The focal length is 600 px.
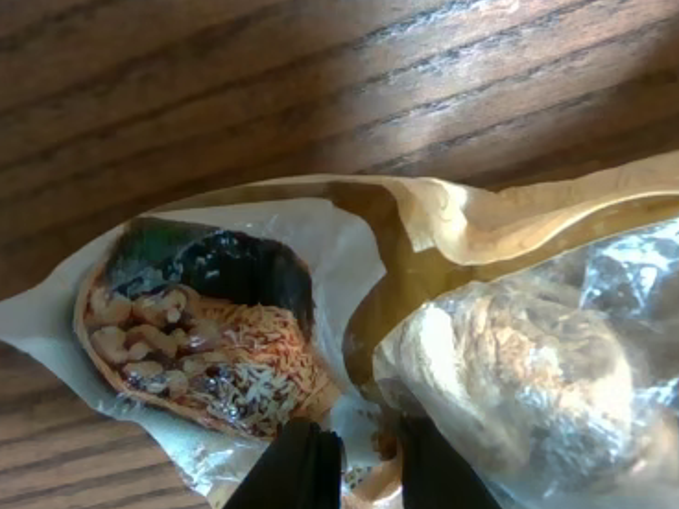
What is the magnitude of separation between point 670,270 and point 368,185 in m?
0.048

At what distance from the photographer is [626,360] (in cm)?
9.1

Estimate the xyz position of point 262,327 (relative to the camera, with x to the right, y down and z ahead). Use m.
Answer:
(-0.011, 0.010, 0.087)

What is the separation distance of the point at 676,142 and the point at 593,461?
5.0 cm

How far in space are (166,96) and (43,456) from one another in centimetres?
6.1

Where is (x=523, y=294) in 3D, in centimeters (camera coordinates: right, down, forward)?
(2.7, 0.6, 8.6)

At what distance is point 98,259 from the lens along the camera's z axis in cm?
8.3

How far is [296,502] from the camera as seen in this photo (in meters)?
0.069

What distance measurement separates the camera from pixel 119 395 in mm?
87

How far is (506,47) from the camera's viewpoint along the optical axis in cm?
8.1

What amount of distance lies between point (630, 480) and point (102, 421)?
8.3 centimetres

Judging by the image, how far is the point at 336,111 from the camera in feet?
0.268

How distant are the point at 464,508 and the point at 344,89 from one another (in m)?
0.054

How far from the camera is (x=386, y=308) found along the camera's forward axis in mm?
86

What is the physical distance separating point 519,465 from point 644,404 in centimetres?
2.2

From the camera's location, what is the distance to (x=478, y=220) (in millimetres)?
86

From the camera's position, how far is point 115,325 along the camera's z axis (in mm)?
85

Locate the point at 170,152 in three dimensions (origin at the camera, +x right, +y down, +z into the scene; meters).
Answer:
(-0.023, -0.014, 0.081)
